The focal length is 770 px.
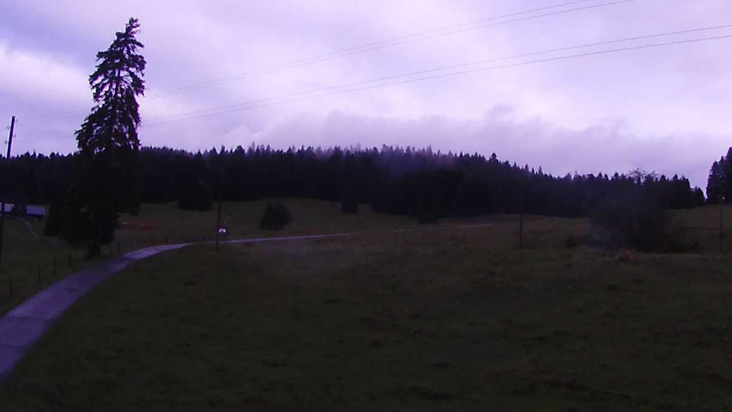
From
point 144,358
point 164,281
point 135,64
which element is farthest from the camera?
point 135,64

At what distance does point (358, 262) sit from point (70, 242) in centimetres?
2122

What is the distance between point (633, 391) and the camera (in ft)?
85.5

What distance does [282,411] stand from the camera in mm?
26248

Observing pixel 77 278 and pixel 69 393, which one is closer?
pixel 69 393

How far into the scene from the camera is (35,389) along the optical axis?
25.9 m

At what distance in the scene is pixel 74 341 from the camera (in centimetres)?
3191

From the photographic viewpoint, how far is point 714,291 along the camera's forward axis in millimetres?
37440

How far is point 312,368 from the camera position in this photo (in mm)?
30675

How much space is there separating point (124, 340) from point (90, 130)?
26136mm

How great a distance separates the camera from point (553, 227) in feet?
245

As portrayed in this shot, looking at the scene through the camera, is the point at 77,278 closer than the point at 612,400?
No

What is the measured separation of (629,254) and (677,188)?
23.2 m

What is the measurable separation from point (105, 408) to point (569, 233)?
150 ft

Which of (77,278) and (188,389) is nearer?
(188,389)

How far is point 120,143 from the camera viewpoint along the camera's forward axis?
55303 mm

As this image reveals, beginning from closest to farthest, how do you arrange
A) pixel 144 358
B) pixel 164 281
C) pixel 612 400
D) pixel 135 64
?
pixel 612 400 < pixel 144 358 < pixel 164 281 < pixel 135 64

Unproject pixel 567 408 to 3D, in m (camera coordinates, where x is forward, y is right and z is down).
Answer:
(25.00, 6.69, 6.71)

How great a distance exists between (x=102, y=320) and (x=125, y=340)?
3.00 m

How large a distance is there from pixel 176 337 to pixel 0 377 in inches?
339

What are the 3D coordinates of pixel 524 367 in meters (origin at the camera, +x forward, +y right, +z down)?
(28.89, 6.05, 6.16)

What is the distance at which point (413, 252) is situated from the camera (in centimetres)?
5290

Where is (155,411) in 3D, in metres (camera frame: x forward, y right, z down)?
(25.95, -6.76, 6.67)
